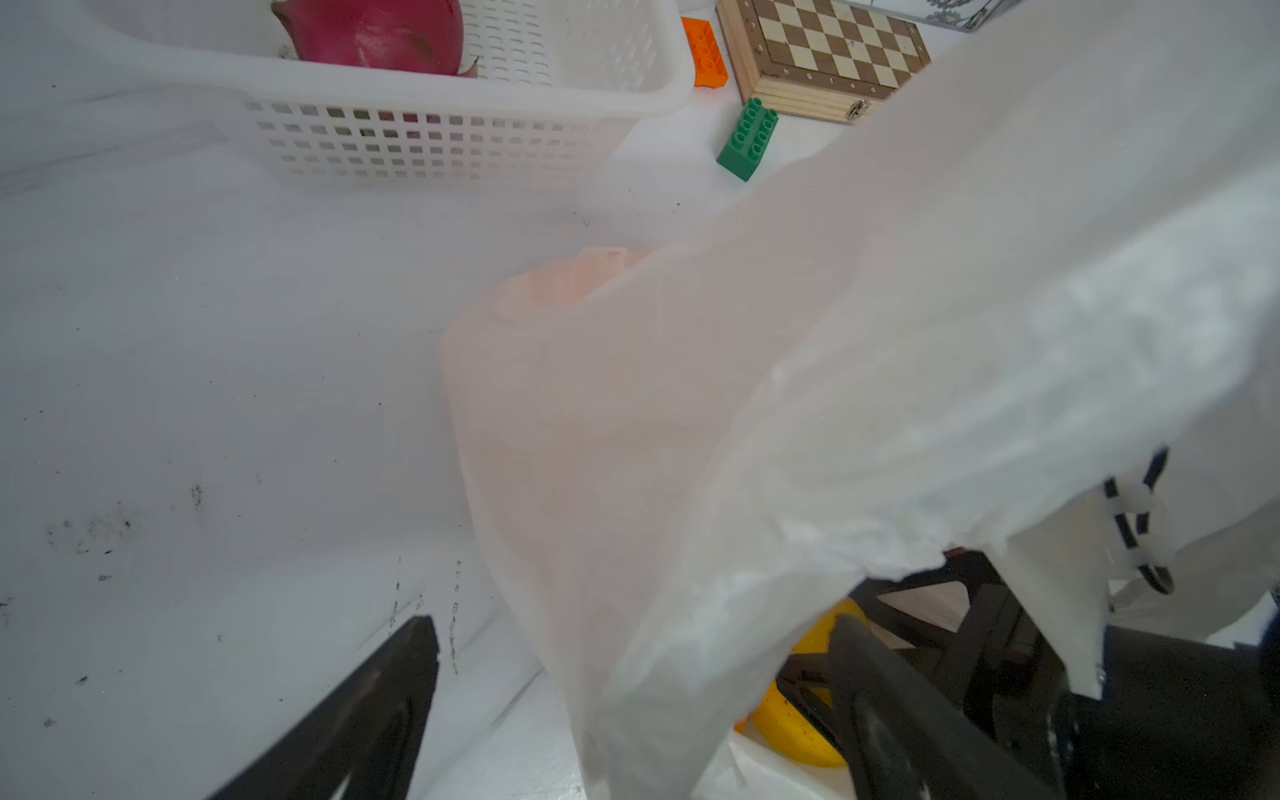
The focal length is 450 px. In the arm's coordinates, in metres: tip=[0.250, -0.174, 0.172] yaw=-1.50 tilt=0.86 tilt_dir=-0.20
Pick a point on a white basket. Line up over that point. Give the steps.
White basket: at (584, 65)
Where the gripper would land: (540, 600)
Error right in the image: about 0.007 m
Error up in the image: about 0.335 m
Image right, in the arm's axes = (cos(yaw), sin(yaw)) = (cos(-1.50), sin(-1.50)) = (0.071, -0.997)
Image up, in the arm's axes = (-sin(yaw), cos(yaw)) = (0.997, 0.071)
Move = error right * image right + error up * image up = 0.007 * (0.071, -0.997) + 0.335 * (0.997, 0.071) = (0.334, 0.017) m
Goal = tip + move = (0.250, -0.174) + (0.334, 0.017) = (0.584, -0.157) m
Length of the move = sqrt(0.334^2 + 0.017^2) = 0.334 m
Lined up before moving (within 0.02 m)? 0.334 >= 0.02, so no
